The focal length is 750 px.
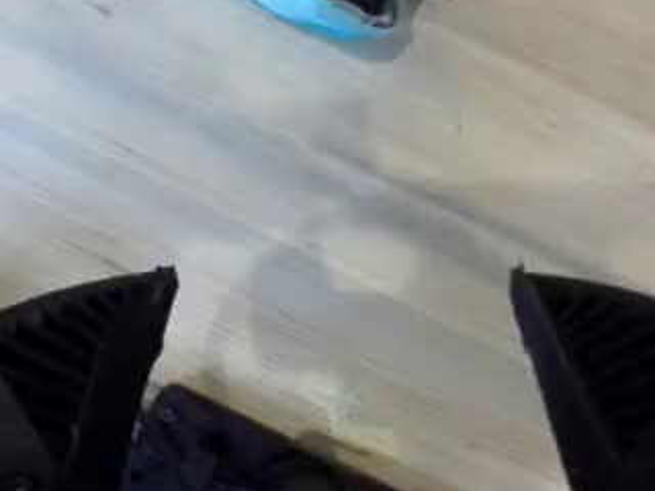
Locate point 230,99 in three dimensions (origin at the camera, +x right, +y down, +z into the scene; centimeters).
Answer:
(-5.3, -8.0, 40.8)

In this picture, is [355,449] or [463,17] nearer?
[463,17]

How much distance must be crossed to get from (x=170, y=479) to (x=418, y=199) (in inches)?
8.14

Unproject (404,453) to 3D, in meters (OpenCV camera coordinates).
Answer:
(0.044, 0.118, 0.429)

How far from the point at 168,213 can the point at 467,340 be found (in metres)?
0.181

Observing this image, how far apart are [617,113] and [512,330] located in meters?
0.132

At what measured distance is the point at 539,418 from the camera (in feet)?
1.392

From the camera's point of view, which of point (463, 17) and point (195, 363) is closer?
point (463, 17)

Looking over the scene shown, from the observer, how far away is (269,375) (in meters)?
0.426

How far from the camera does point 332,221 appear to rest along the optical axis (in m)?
0.414

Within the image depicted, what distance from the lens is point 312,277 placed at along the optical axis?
1.373 feet

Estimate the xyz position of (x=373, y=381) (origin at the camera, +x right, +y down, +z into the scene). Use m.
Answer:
(0.026, 0.077, 0.424)

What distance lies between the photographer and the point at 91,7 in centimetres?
40.4

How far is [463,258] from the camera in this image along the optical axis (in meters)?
0.415

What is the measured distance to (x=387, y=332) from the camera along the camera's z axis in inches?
16.57

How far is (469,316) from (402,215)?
0.068m

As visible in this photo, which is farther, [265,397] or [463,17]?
[265,397]

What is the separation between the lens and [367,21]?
347 millimetres

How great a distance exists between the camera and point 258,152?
41.1cm

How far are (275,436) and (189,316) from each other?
8.3 centimetres

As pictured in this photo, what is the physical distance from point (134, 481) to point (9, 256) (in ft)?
0.472
